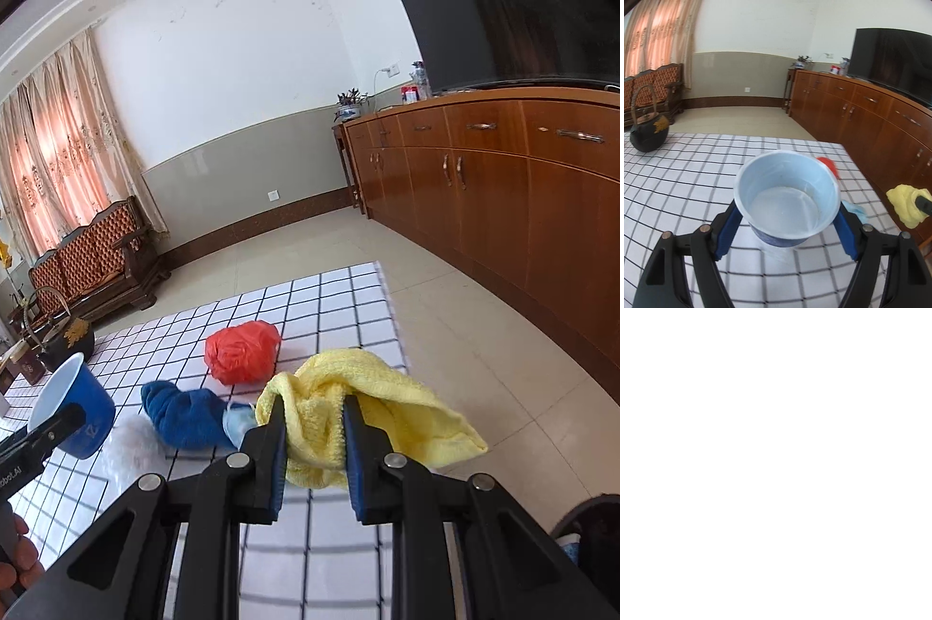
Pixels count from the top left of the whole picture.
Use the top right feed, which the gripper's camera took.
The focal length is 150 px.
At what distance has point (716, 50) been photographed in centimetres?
177.0

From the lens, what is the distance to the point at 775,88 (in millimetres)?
2466

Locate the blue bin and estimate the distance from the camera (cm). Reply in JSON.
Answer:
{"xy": [786, 197], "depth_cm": 12.7}

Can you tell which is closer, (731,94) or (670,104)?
(670,104)

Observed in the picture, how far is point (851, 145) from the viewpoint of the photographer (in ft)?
3.73

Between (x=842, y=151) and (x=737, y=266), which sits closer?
(x=737, y=266)

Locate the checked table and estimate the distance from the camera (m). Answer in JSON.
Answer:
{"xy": [671, 179], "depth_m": 0.248}

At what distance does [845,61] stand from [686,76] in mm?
2378

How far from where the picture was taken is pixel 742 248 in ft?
0.54

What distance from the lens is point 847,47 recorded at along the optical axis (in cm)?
141.3

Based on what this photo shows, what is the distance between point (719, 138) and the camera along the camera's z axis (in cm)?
41.9

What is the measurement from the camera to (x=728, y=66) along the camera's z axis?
1.98 meters

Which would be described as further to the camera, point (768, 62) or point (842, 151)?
point (768, 62)

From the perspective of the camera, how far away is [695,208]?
20.5 cm

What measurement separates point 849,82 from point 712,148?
123.6cm

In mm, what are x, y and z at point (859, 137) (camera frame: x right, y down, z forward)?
(664, -138, 1045)

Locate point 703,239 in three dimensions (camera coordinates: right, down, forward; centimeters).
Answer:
(-4.1, 4.5, 6.0)

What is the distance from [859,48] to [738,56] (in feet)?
5.95

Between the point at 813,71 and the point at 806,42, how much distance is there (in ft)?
4.00
